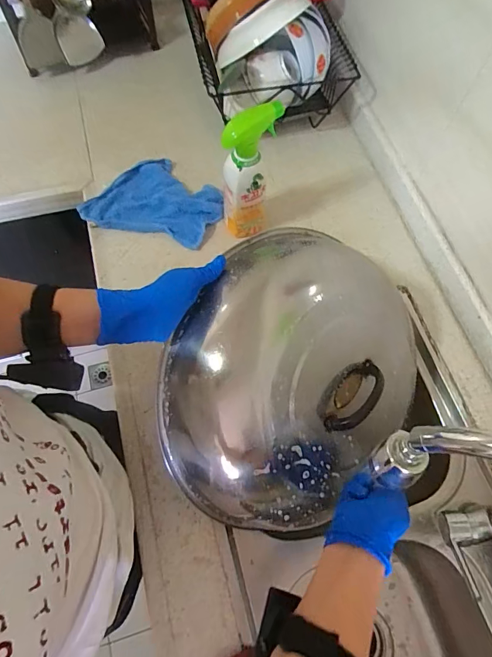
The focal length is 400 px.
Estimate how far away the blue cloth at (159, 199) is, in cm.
74.9
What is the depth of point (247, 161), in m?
0.616
